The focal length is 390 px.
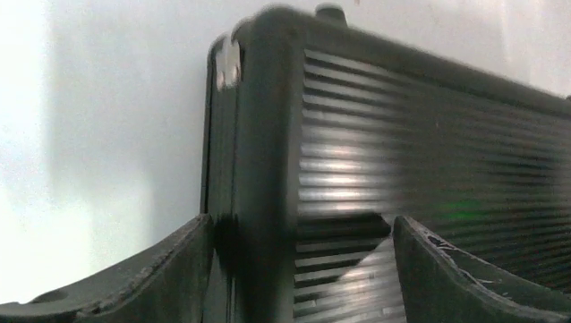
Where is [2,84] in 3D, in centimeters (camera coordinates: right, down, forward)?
(-9.8, -2.7, 14.1)

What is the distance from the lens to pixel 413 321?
0.13 m

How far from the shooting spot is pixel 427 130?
163 mm

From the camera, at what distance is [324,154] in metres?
0.14

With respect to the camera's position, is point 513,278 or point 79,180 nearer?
point 513,278

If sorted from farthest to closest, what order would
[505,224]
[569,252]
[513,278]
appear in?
[569,252]
[505,224]
[513,278]

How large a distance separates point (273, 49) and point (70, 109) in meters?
0.08

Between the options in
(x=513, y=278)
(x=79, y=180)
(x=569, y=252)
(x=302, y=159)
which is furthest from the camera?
(x=569, y=252)

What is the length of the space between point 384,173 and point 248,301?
71 mm

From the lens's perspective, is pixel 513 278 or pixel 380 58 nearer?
pixel 513 278

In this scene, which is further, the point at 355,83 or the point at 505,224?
the point at 505,224

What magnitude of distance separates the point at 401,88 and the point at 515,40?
0.728 feet

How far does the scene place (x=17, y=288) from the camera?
143mm

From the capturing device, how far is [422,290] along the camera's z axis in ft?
0.38

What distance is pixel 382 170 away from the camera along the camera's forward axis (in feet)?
0.49

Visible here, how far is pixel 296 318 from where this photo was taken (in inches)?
5.12

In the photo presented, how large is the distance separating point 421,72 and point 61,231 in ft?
0.51

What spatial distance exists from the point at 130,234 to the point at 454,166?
14.5 cm

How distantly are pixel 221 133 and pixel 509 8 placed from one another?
0.28m

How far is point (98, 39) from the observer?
0.510ft

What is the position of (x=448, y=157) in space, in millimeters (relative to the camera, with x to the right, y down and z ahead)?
(75, -2, 171)

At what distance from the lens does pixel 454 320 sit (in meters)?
0.09

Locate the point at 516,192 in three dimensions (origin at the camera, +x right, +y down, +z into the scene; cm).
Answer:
(12.7, 1.7, 20.2)
